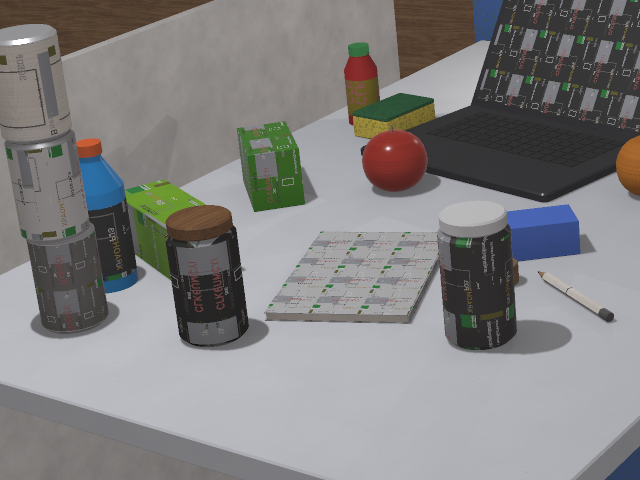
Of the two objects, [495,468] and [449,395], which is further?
[449,395]

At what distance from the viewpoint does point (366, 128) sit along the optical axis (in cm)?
225.6

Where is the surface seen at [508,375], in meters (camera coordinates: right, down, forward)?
(0.181, 0.130, 1.535)

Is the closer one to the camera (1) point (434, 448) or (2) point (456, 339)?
(1) point (434, 448)

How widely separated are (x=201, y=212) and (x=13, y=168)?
203 millimetres

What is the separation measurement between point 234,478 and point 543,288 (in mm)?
1064

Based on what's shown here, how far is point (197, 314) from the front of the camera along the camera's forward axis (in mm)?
1646

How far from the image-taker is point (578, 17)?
87.30 inches

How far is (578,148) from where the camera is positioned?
209.2cm

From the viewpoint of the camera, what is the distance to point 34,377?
1639mm

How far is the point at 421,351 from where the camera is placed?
5.260ft

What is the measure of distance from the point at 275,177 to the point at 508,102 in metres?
0.430

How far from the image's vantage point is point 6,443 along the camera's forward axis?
222.5 centimetres

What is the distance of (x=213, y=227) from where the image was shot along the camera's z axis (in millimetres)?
1617

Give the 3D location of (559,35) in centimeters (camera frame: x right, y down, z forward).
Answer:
(33.6, -28.7, 223.4)

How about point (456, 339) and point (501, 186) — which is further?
point (501, 186)

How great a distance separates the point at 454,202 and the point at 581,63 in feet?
1.131
